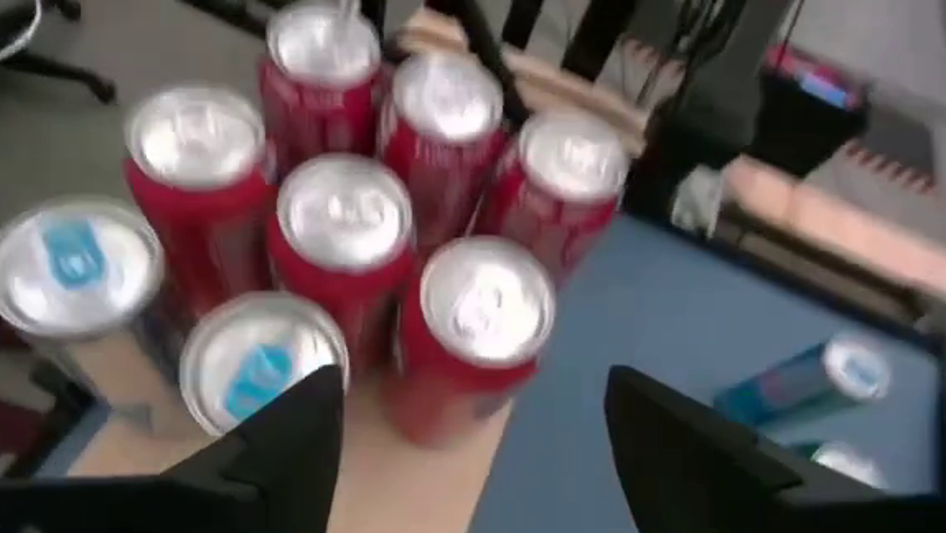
Q1. If you stood where the camera is, facing the same way, which way, right or left, would you turn your head to look straight at the blue can seen at 831,378?
Options: right | left
A1. right

Q2. Hit the blue can seen at 831,378 from its left side, as seen in the image: would it move toward the picture's middle?
Options: yes | no
A2. no

Q3. Measured horizontally, which is nearer the left border of the photo: the silver-topped can seen at 267,339 or the red can seen at 552,197?
Options: the silver-topped can | the red can
A3. the silver-topped can

Q4. If the gripper always grabs whichever remaining object is closest to the camera, would it grab the blue can seen at 831,378 earlier than the red can seen at 552,197?
Options: no | yes
A4. no

Q5. If the image were flipped only top to bottom, which side of the silver-topped can seen at 267,339 would the red can seen at 552,197 be on, right or left?
Options: left | right
A5. right

